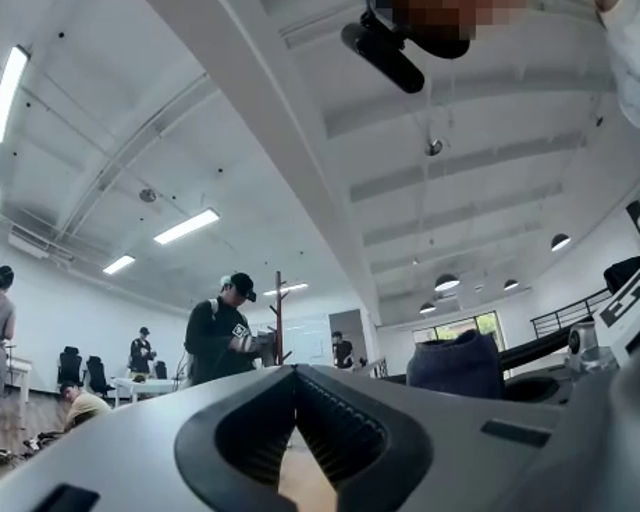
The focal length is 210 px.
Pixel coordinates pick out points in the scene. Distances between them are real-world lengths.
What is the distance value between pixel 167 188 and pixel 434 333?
672.2 centimetres

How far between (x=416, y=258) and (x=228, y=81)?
543.5 centimetres

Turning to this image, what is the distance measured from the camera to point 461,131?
2520 millimetres

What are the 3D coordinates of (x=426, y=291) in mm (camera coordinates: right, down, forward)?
(3077, 993, 5805)

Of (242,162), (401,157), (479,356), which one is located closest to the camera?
(479,356)

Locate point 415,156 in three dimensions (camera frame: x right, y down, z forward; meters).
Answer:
(1.443, -1.480, 2.929)

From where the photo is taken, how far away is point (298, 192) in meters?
1.30

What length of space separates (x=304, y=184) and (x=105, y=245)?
4784 mm

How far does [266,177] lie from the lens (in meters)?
2.89

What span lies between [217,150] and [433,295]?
6.15m

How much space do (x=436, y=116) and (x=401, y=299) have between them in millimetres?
4704

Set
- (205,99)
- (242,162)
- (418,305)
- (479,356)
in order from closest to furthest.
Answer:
(479,356)
(205,99)
(242,162)
(418,305)

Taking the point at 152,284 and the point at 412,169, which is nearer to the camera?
the point at 412,169

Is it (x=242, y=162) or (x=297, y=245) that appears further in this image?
(x=297, y=245)

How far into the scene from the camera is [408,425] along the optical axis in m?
0.05

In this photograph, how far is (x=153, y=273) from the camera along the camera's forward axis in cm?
448.3

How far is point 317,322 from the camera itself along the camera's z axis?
5.24m

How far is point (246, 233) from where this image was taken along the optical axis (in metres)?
3.92

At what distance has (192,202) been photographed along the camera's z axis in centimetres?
296.2

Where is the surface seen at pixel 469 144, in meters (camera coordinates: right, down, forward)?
(2.304, -1.696, 2.731)

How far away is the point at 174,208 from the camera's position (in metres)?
2.90

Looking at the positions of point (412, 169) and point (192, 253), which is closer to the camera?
point (412, 169)

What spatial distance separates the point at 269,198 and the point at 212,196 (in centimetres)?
90.3
